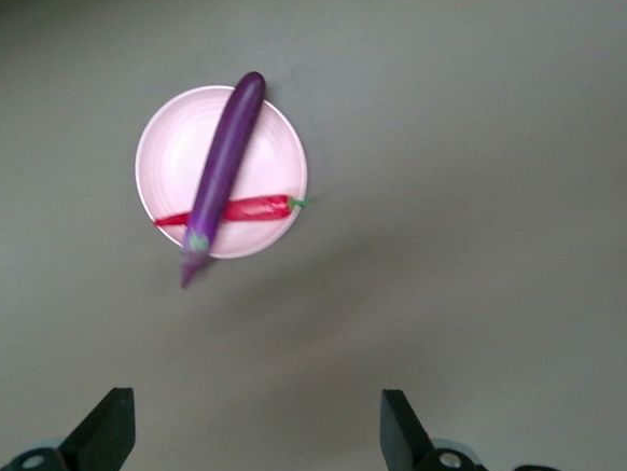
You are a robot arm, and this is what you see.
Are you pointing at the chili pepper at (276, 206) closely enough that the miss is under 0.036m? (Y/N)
N
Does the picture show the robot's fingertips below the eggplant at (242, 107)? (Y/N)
Y
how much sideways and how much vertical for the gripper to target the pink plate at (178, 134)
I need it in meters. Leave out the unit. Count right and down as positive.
(-0.116, -0.158)
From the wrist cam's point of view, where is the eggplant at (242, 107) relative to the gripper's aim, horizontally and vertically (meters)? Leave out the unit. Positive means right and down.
(-0.037, -0.182)
